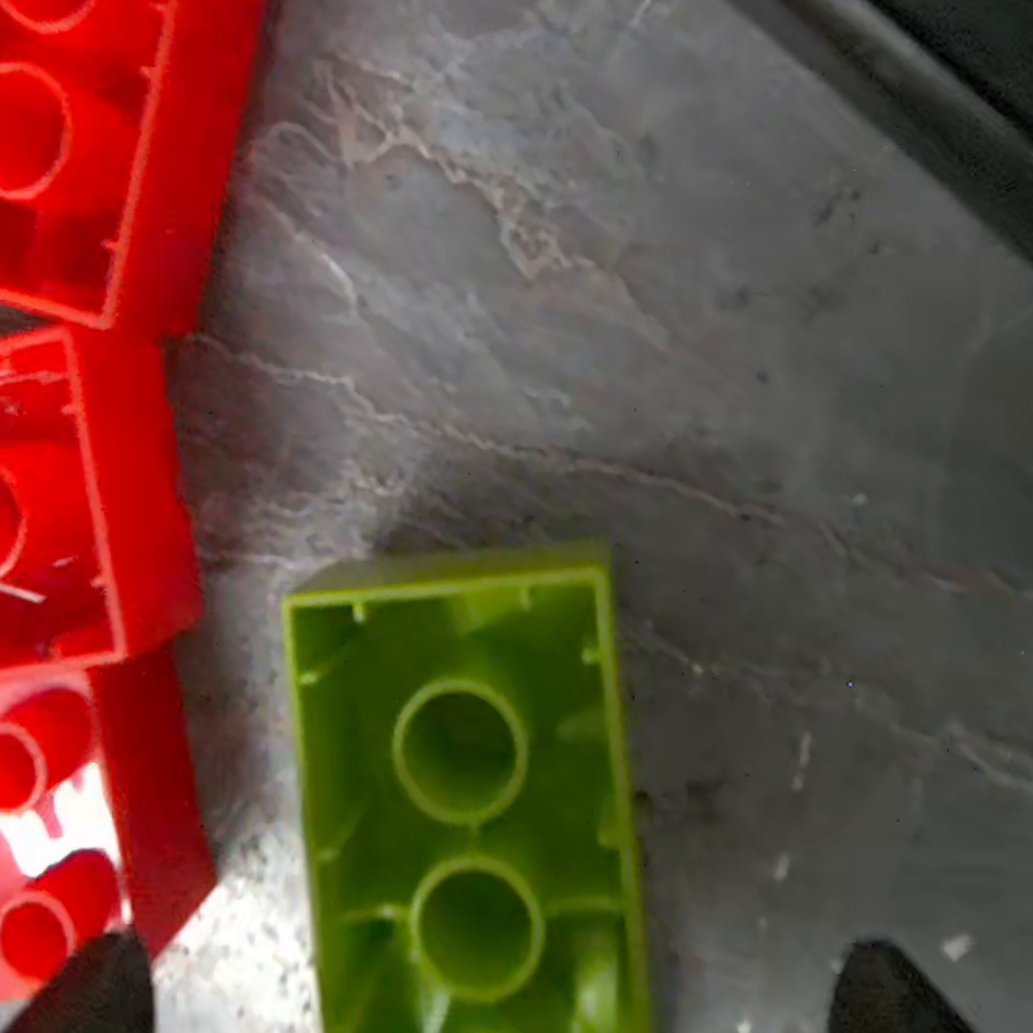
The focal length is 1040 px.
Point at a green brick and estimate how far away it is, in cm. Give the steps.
Position in the image: (449, 657)
Edges: (316, 945), (640, 914)
Size in the image = sqrt((640 - 316)**2 + (945 - 914)**2) = 325 px
Real size ~ 3.2 cm
Depth = focal length * real size / size in the image = 1040 * 3.2 / 325 = 10.2 cm
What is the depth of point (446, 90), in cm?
11.9
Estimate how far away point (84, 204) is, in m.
0.107
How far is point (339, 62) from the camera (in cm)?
12.0
